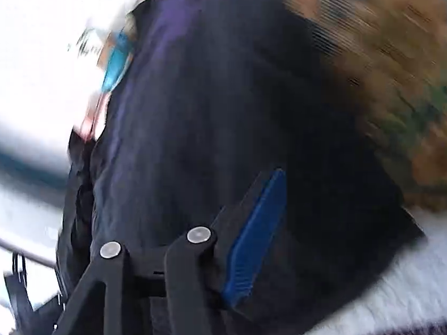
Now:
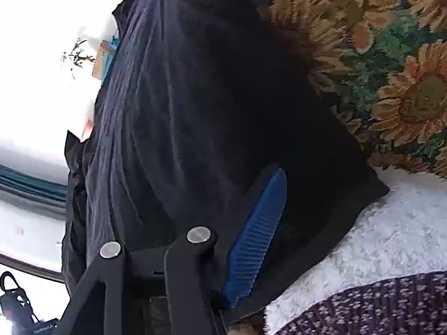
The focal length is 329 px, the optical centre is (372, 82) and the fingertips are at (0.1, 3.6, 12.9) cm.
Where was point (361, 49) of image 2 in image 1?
[409, 100]
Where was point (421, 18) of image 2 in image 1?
out of view
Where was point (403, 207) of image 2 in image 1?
[435, 255]
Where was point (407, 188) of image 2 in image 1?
[437, 233]
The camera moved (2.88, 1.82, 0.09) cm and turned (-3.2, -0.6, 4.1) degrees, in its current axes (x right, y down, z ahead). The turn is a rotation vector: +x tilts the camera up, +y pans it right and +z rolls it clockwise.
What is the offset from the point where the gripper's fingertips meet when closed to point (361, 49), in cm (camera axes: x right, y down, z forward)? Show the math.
In image 1: (409, 100)
Lens distortion: small
Without the rotation = (409, 100) rotated by (3.2, 0.6, -4.1) degrees = (413, 79)
Parallax in x = 413 - 361 = 52 px
Pixels from centre = 413 - 372 = 41 px
Depth = (focal length * move right - pixels from centre * move ahead) / parallax = (329 * 2.88 - 41 * 0.09) / 52 = (947.52 - 3.69) / 52 = 943.83 / 52 = 18.2 cm
Right of the camera = (x - centre x) * depth / focal length = (361 - 372) * 18.2 / 329 = -0.6 cm
Down from the camera = (y - centre y) * depth / focal length = (49 - 82) * 18.2 / 329 = -1.8 cm
From the fingertips = (right, down, depth) - fingertips = (-0.6, -1.8, 18.2) - (0.1, 3.6, 12.9) = (-0.7, -5.4, 5.3) cm
Between the fingers? no
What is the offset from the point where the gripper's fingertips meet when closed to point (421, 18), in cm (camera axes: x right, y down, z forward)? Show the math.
In image 1: out of view, so can't triangulate
Depth by eye ~ 18.7 cm
Right of the camera = (x - centre x) * depth / focal length = (421 - 372) * 18.7 / 329 = 2.8 cm
Down from the camera = (y - centre y) * depth / focal length = (18 - 82) * 18.7 / 329 = -3.6 cm
From the fingertips = (right, down, depth) - fingertips = (2.8, -3.6, 18.7) - (0.1, 3.6, 12.9) = (2.7, -7.2, 5.8) cm
Between the fingers? no
